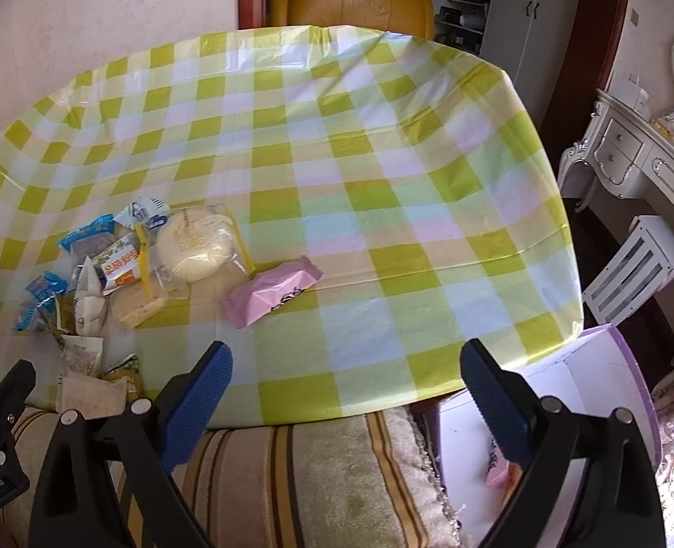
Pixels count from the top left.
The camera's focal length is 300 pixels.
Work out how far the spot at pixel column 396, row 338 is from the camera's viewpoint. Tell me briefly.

About 229 millimeters.

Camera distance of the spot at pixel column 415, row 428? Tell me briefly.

That's 211 millimeters.

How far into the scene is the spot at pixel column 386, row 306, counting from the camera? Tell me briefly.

Approximately 247 millimeters.

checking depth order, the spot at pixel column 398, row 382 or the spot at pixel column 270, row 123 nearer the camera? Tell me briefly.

It looks like the spot at pixel column 398, row 382 is nearer.

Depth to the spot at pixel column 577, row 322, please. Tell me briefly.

The spot at pixel column 577, row 322 sits about 233 millimeters away.

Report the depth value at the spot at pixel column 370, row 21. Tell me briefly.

979 millimeters.

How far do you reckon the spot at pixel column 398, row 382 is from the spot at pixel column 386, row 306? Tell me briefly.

My estimate is 67 millimeters.

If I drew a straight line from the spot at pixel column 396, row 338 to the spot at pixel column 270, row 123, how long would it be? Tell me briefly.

Best guess: 391 millimeters.

